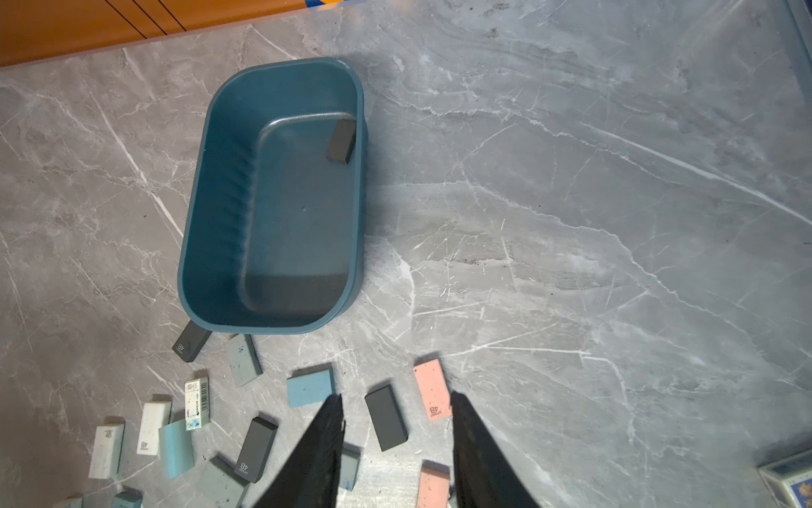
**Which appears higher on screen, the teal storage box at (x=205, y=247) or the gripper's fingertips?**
The teal storage box at (x=205, y=247) is higher in the picture.

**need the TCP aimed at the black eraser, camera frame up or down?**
In the camera picture, the vertical way to aim at the black eraser is down.

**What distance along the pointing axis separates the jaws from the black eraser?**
The forward offset of the black eraser from the gripper's fingertips along the gripper's pointing direction is 100 millimeters.

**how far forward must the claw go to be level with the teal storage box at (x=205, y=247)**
Along the tool axis, the teal storage box sits beyond the tool tip by 186 millimeters.

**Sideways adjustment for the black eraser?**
With respect to the gripper tips, the lateral displacement of the black eraser is 11 millimeters left.

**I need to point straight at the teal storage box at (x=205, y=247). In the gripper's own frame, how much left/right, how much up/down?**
Aligning the claw with the teal storage box at (x=205, y=247) in the tool frame takes 190 millimeters left and 36 millimeters down.

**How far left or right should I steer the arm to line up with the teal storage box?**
In the left-right direction, the teal storage box is displaced from the claw by 190 millimeters left.

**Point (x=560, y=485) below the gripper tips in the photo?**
Yes.

